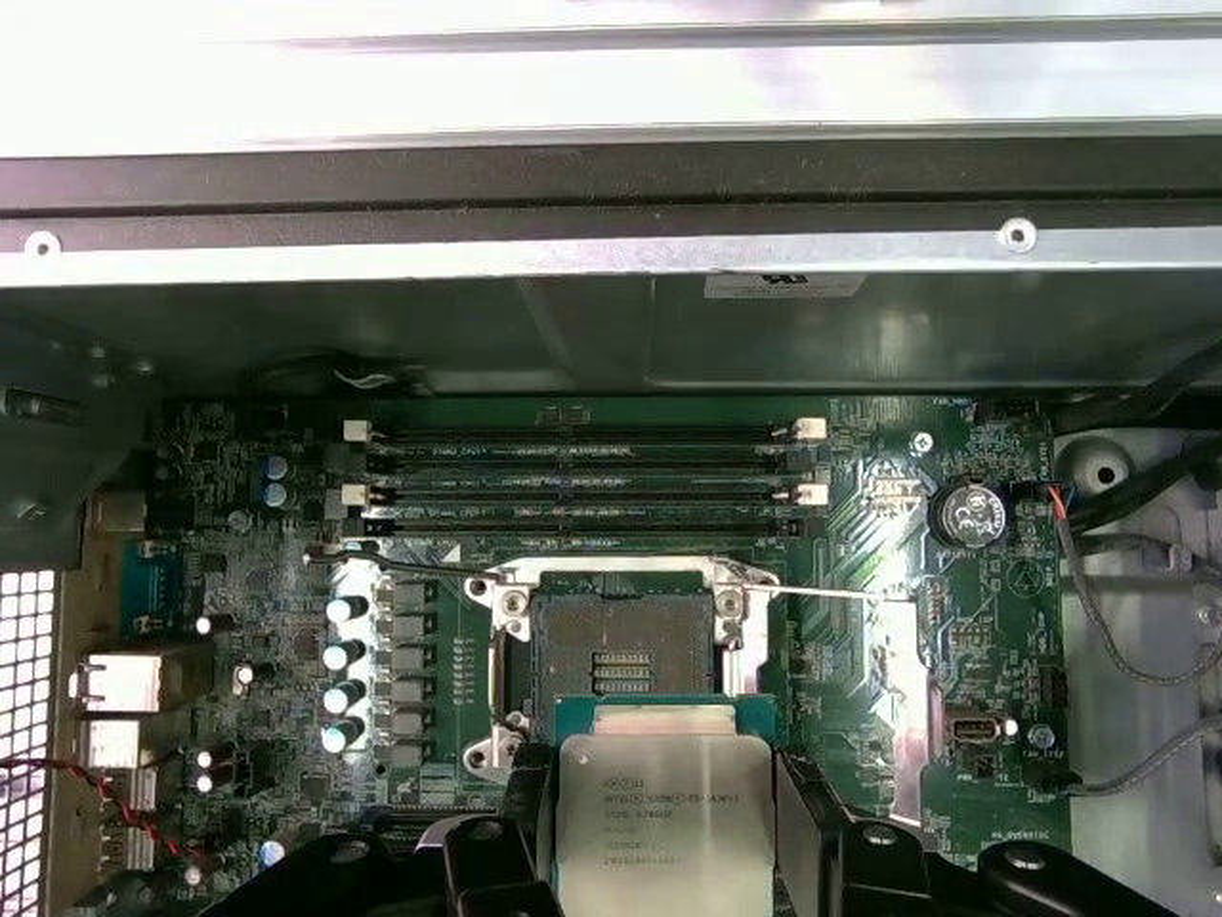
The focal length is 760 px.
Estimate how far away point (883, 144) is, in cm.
10.2
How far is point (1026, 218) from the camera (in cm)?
10.2
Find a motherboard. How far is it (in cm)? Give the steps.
Position in the image: (405, 574)
Opposite edges: (210, 651), (1058, 607)
Size in the image = sqrt((1058 - 210)^2 + (651 - 607)^2) = 849 px
Physical size ≈ 28.0 cm
Depth = focal length * physical size / size in the image = 760 * 28.0 / 849 = 25.1 cm
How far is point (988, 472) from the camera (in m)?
0.248
